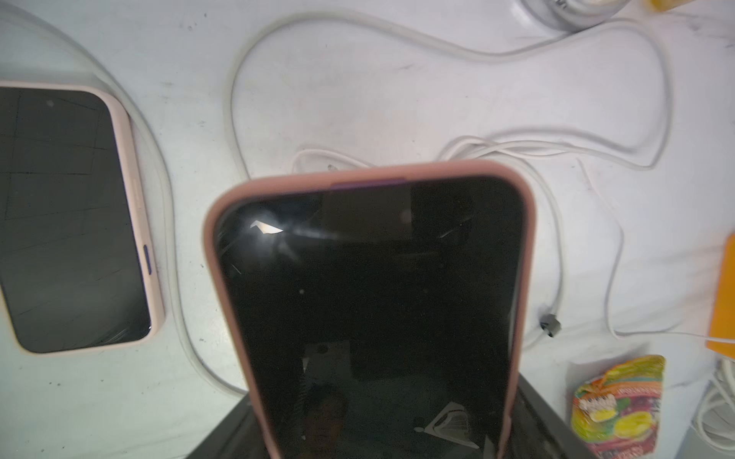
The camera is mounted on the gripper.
### From this vantage point, how far off is pixel (227, 379)? (in cm)
~20.3 centimeters

### Camera distance of pixel (376, 37)? (in cm)
~18.7 centimeters

### What distance is there between pixel (376, 37) and pixel (227, 379)? (in cm)
~26.9 centimeters

### How far back from the lens is pixel (162, 324)? (in cm)
~18.2 centimeters

### What is the distance between pixel (162, 324) and pixel (561, 150), measured point to point? (in cm)
~35.7 centimeters

